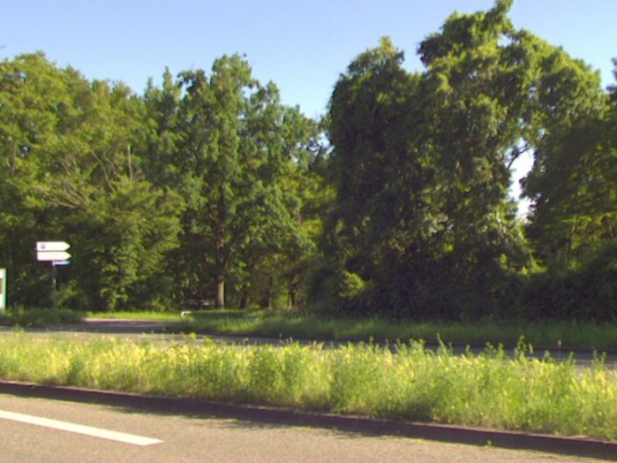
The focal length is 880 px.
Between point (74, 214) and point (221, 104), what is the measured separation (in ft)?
35.0

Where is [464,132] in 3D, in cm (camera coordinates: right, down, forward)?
(532, -327, 2994)

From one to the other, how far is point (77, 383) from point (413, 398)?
4.41 m

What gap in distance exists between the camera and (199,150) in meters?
48.4

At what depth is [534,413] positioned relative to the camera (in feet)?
26.4

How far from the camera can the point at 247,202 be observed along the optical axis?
49.9 metres

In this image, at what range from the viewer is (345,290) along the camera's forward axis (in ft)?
125

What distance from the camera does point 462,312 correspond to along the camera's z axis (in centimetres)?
3202

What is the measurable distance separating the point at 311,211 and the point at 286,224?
6811 mm

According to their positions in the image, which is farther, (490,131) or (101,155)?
(101,155)

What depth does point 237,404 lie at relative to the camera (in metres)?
9.29

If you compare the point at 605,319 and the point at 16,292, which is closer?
the point at 605,319

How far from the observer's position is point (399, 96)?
113 feet

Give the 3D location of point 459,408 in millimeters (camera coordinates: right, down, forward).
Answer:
(1353, 1542, 7810)

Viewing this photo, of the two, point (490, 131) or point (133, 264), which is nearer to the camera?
point (490, 131)

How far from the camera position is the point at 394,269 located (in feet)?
111

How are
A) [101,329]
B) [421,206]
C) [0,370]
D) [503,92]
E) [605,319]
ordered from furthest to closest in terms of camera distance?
[101,329] > [421,206] > [503,92] > [605,319] > [0,370]

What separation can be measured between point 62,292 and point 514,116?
30010mm

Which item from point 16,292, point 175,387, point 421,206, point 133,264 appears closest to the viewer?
point 175,387

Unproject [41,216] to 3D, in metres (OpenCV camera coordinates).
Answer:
(-16.62, -0.87, 55.43)

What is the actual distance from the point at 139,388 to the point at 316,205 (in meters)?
49.2

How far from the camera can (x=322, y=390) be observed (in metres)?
9.39

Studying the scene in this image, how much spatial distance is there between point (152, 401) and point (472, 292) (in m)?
23.2
